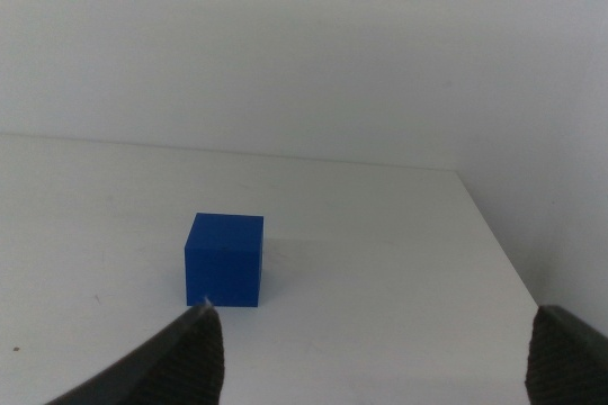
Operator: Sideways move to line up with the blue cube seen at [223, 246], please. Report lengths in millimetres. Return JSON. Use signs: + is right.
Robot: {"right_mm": -98}
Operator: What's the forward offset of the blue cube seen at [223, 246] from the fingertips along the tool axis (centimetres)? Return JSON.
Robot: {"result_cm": 22.8}
